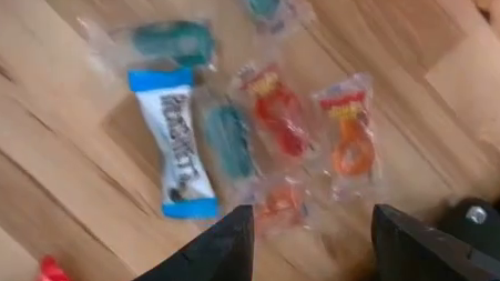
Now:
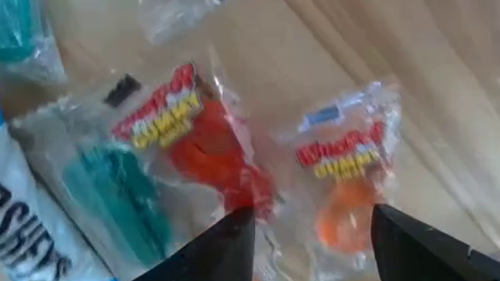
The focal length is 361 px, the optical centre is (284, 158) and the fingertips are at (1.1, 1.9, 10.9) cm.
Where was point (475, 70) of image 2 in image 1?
[408, 71]
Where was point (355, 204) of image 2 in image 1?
[352, 142]
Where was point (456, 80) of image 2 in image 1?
[401, 76]
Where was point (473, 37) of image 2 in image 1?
[405, 54]
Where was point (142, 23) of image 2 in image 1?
[256, 46]
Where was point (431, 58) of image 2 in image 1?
[386, 65]
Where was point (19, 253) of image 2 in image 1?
[183, 151]
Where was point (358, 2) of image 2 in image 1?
[346, 38]
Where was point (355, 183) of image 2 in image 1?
[350, 123]
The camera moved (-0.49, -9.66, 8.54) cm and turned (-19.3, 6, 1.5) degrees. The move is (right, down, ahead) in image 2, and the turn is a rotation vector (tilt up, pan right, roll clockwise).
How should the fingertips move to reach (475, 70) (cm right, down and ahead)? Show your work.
Same point in image 1: (408, 71)
Lens distortion: small
Without the rotation = (408, 71) rotated by (19.3, -6, -1.5) degrees = (378, -73)
Shift in y = -73 - 70 = -143 px
Pixels from centre = -73 - 158 = -231 px
Depth = (focal length * move down - pixels from centre * move ahead) / shift = (361 * (-9.66) - (-231) * 8.54) / (-143) = (-3487.26 - (-1972.74)) / (-143) = -1514.52 / (-143) = 10.6 cm
Right of the camera = (x - centre x) * depth / focal length = (475 - 284) * 10.6 / 361 = 5.6 cm
Down from the camera = (y - centre y) * depth / focal length = (70 - 158) * 10.6 / 361 = -2.6 cm
Offset = (right, down, depth) - fingertips = (5.6, -2.6, 10.6) - (1.1, 1.9, 10.9) = (4.5, -4.5, -0.3) cm
Is that point where the fingertips would close? no
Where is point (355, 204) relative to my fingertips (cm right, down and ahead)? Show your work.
Same point in image 1: (352, 142)
Lens distortion: small
Without the rotation = (352, 142) rotated by (19.3, -6, -1.5) degrees = (315, 13)
Shift in y = 13 - 204 = -191 px
Pixels from centre = 13 - 158 = -145 px
Depth = (focal length * move down - pixels from centre * move ahead) / shift = (361 * (-9.66) - (-145) * 8.54) / (-191) = (-3487.26 - (-1238.3)) / (-191) = -2248.96 / (-191) = 11.8 cm
Right of the camera = (x - centre x) * depth / focal length = (355 - 284) * 11.8 / 361 = 2.3 cm
Down from the camera = (y - centre y) * depth / focal length = (204 - 158) * 11.8 / 361 = 1.5 cm
Offset = (right, down, depth) - fingertips = (2.3, 1.5, 11.8) - (1.1, 1.9, 10.9) = (1.2, -0.4, 0.9) cm
Is that point where the fingertips would close? maybe
